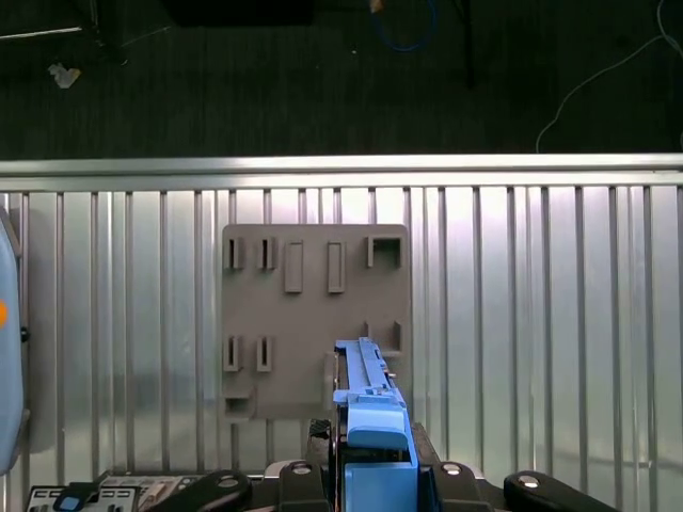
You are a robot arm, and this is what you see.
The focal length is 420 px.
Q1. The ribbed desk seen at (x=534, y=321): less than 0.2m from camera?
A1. no

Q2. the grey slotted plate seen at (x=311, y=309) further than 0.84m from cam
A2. no

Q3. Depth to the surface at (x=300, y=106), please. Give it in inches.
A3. 51.0in

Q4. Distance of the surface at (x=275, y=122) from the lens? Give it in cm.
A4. 129.5cm

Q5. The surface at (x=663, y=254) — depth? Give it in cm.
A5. 48.4cm

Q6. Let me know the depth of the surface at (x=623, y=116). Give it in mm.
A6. 1312mm

